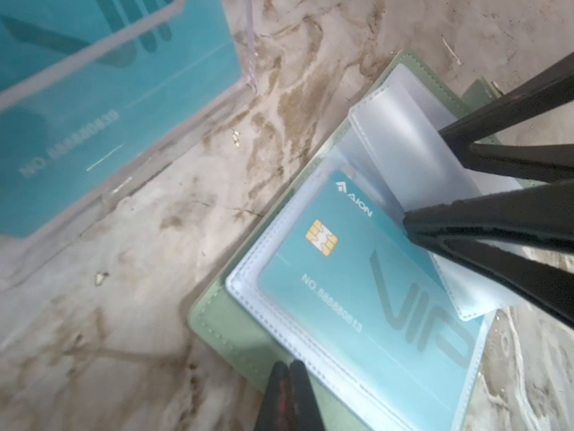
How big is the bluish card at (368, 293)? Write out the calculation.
Real size ≈ 8.8 cm
Edges: (295, 225), (465, 383)
Size in pixels = sqrt((465 - 295)^2 + (383 - 225)^2) = 232 px
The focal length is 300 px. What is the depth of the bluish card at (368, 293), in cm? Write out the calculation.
Depth = focal length * real size / size in pixels = 300 * 8.8 / 232 = 11.4 cm
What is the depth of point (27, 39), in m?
0.067
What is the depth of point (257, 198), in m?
0.114
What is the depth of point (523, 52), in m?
0.202
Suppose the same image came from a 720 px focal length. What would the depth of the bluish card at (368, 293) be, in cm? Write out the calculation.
Depth = focal length * real size / size in pixels = 720 * 8.8 / 232 = 27.3 cm
